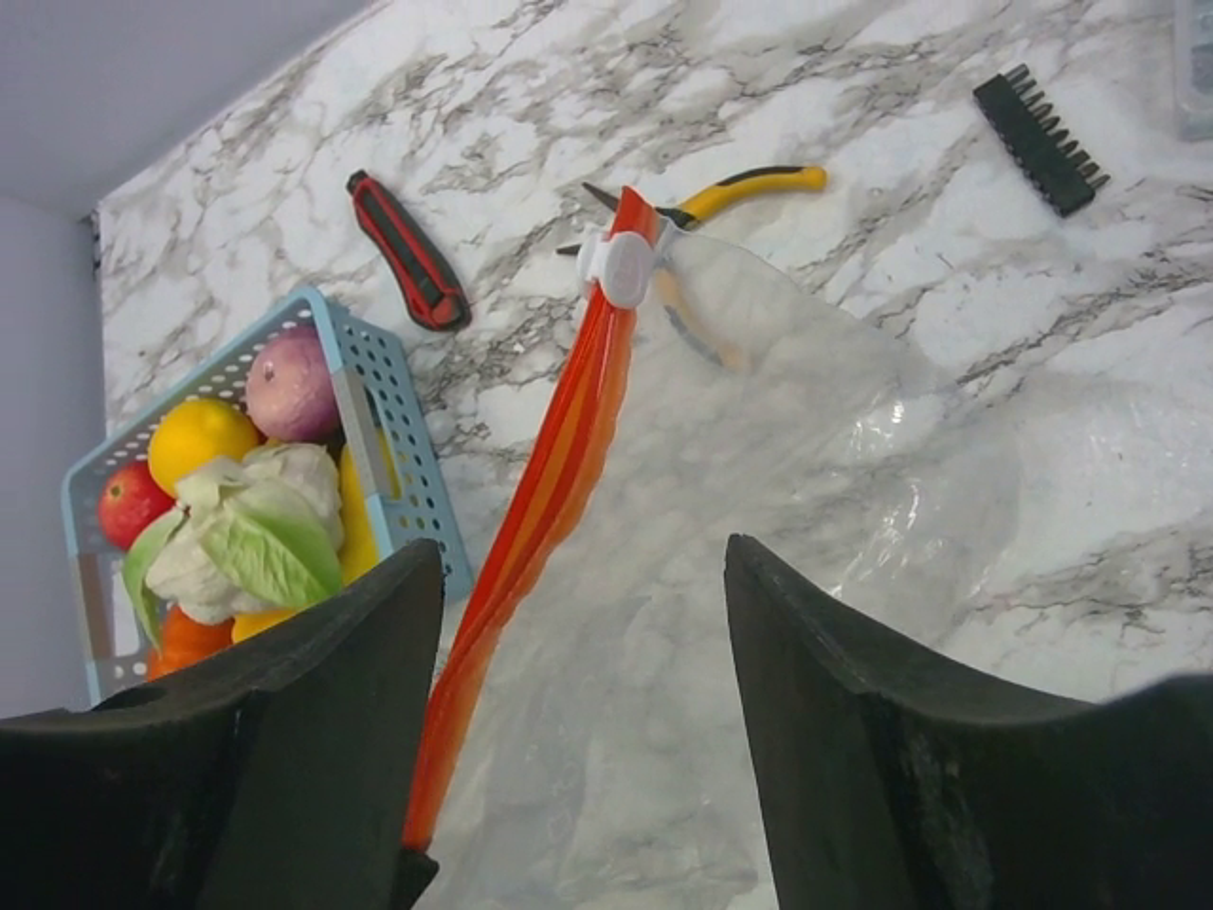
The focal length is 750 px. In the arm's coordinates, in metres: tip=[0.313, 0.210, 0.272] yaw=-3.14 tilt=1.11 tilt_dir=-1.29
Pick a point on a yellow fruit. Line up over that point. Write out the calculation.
Yellow fruit: at (199, 431)
Going straight down, the gripper lands at: (851, 568)
Error right in the picture ~ -0.382 m
Error up in the picture ~ 0.094 m
Picture right, in the arm's axes = (cos(yaw), sin(yaw)) = (cos(-3.14), sin(-3.14)) = (-1.000, -0.002)
Picture up, in the arm's axes = (-sin(yaw), cos(yaw)) = (0.002, -1.000)
Move = error right * picture right + error up * picture up = -0.382 * (-1.000, -0.002) + 0.094 * (0.002, -1.000) = (0.382, -0.093) m
Target = tip + move = (0.313, 0.210) + (0.382, -0.093) = (0.695, 0.117) m
Length of the move = sqrt(0.382**2 + (-0.093)**2) = 0.393 m
Lined up already (within 0.02 m)? 0.393 >= 0.02, so no
